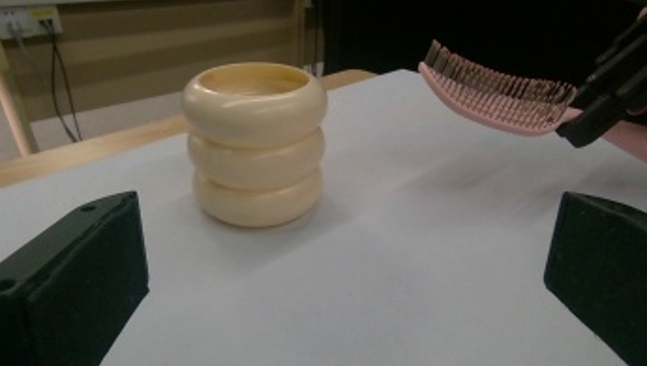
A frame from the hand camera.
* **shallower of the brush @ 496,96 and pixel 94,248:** Pixel 94,248.
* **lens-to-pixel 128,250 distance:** 8.1 cm.
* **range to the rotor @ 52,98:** No rotor in this image.
